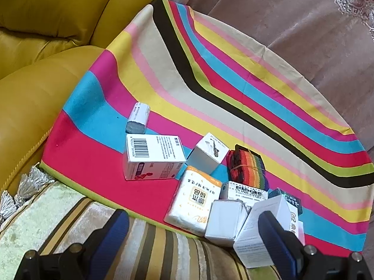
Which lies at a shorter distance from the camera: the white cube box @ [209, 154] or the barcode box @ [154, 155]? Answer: The barcode box.
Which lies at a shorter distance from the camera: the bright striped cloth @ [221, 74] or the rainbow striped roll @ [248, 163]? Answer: The rainbow striped roll.
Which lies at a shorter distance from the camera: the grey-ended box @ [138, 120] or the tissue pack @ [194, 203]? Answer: The tissue pack.
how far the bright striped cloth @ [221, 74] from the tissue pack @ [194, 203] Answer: 17.0 in.
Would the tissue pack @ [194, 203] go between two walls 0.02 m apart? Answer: Nope.
